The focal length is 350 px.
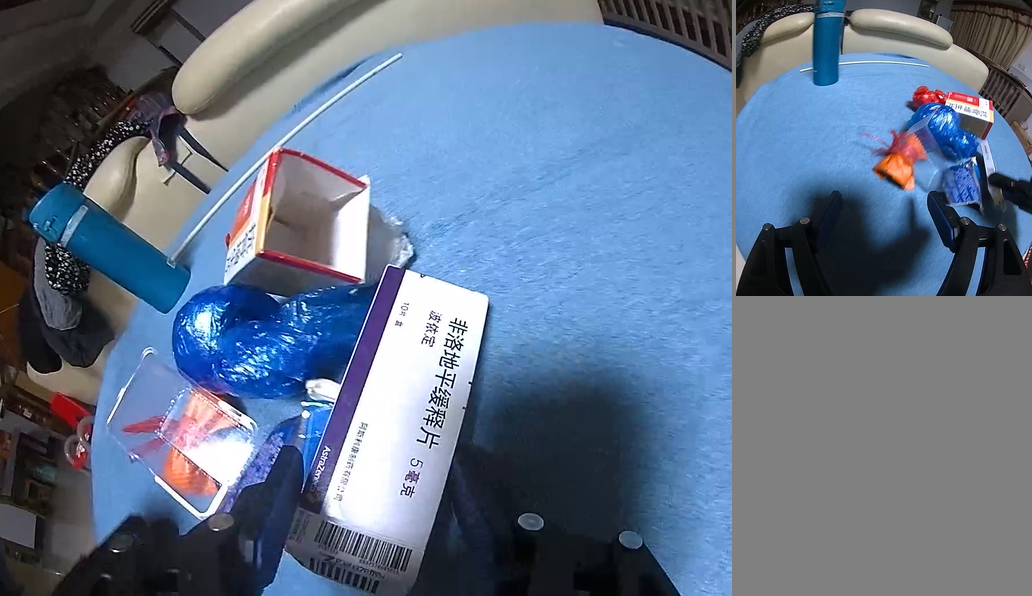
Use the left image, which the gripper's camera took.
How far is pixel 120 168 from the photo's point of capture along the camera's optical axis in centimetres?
66.7

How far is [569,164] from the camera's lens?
0.575 ft

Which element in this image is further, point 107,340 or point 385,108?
point 107,340

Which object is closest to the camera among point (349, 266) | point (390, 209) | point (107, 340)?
point (349, 266)

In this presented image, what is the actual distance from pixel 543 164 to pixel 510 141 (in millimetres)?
40

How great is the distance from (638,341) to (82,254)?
48.2cm

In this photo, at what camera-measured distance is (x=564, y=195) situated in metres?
0.165

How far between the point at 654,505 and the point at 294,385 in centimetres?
15.2

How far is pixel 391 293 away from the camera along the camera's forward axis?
149 millimetres

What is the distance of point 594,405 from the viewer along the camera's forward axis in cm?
10.4

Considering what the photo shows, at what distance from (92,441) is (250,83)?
66.7 cm

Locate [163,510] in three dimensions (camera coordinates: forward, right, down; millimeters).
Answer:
(204, -160, 156)

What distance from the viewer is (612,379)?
10.5 cm

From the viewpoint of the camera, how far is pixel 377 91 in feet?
1.406

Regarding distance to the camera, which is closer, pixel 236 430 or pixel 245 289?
pixel 245 289

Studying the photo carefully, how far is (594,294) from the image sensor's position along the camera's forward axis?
0.418 feet

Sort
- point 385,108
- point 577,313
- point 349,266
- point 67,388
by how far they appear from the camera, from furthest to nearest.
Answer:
point 67,388, point 385,108, point 349,266, point 577,313

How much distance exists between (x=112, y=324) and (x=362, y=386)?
1.238m

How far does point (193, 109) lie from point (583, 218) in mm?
715

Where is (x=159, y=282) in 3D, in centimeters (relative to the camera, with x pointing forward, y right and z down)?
(37.8, -24.9, -2.8)

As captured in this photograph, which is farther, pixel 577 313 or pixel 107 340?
pixel 107 340

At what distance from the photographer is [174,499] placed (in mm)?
203

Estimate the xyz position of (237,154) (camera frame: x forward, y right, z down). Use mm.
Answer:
(685, -271, -319)
